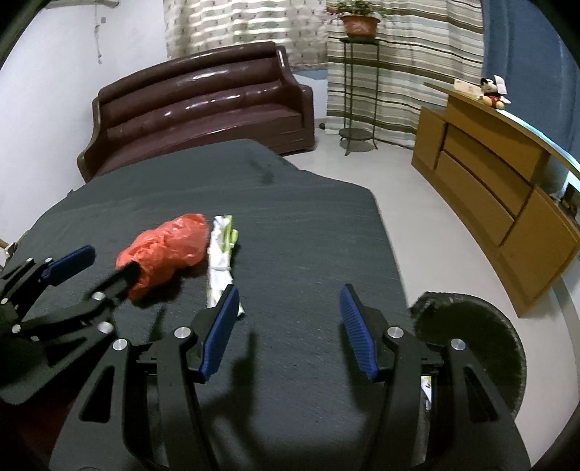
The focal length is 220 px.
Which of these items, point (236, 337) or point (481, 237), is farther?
point (481, 237)

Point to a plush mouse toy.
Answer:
(491, 92)

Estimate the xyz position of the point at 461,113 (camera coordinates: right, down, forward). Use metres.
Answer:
(0.870, -0.616, 0.761)

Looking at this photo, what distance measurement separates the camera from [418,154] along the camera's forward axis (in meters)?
1.316

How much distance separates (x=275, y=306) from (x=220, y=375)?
62 millimetres

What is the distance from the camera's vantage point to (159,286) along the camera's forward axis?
0.168 metres

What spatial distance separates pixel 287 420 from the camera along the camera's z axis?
0.311 ft

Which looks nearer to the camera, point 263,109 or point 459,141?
point 459,141

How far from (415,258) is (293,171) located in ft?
2.573

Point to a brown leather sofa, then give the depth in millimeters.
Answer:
(203,105), 1505 millimeters

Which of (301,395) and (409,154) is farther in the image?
(409,154)

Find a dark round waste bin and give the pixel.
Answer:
(482, 337)

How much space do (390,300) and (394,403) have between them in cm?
11.3

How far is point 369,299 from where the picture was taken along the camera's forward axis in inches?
5.89

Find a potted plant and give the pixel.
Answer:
(358,21)

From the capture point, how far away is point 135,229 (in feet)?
0.757

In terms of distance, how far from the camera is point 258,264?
0.595 ft

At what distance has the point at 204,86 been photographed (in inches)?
58.66

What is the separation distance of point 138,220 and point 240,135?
1363 mm

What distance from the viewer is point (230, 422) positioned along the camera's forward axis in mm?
93

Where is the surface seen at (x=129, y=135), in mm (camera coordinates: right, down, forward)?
(-1363, -837, 1384)

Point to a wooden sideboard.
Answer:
(482, 174)
